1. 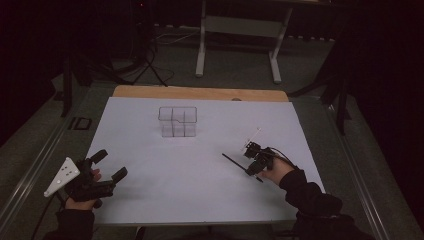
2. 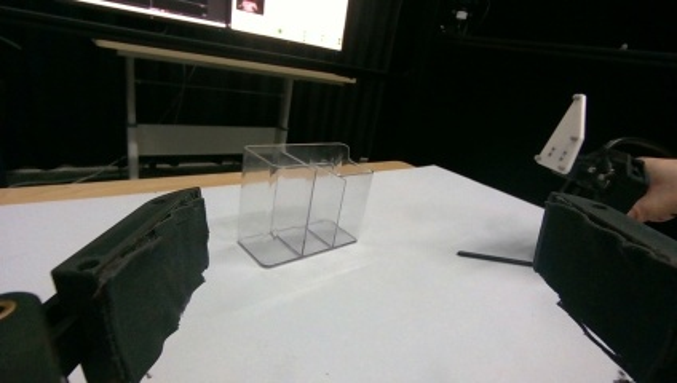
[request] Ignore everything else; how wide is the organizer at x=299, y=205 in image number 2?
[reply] 132 millimeters, roughly.
